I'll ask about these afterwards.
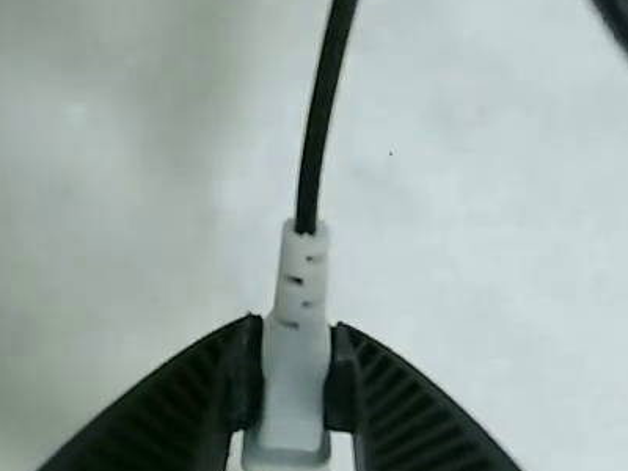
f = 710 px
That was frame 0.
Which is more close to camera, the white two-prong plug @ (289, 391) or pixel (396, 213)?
white two-prong plug @ (289, 391)
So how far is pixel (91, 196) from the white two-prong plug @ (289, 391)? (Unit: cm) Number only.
6.9
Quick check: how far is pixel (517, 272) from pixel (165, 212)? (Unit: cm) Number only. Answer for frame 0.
8.3
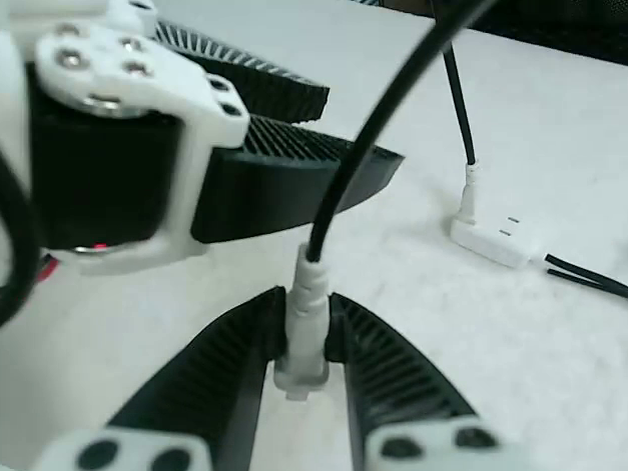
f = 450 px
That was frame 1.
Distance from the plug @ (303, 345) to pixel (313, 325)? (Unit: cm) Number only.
0.7
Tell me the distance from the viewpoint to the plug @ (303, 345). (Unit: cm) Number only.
12.3
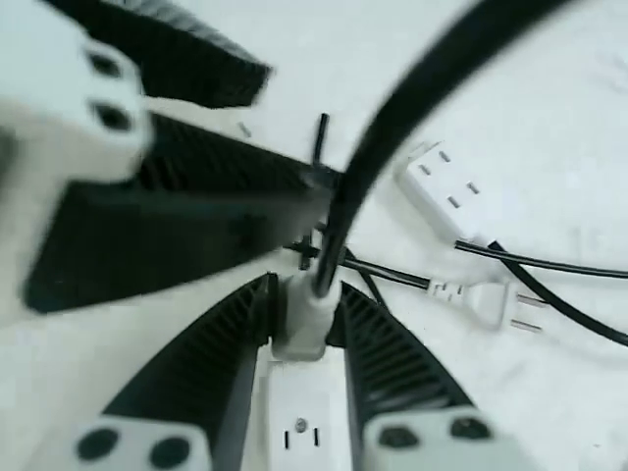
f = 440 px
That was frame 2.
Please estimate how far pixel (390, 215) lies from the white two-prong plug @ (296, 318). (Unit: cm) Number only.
12.4
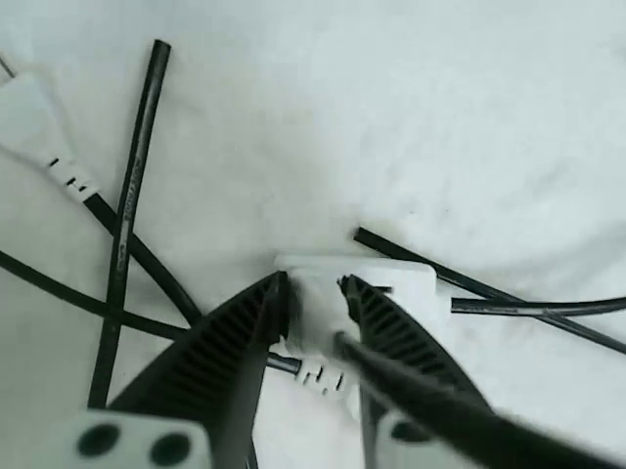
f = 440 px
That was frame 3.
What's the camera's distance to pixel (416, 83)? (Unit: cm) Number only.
15.2
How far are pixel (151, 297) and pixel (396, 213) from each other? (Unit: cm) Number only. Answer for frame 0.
6.7
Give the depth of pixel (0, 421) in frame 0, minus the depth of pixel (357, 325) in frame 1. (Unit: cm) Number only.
10.2
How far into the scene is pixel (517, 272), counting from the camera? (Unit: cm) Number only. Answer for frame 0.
16.6
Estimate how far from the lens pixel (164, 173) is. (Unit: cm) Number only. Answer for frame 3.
14.4
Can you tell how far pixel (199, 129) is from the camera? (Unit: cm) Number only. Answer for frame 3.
14.5
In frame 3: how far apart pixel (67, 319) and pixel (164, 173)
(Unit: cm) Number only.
5.6
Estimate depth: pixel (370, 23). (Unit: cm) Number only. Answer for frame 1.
48.0
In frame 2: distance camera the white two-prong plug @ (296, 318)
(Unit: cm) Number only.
12.2
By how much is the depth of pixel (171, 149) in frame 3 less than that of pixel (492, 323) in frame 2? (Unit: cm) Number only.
6.6
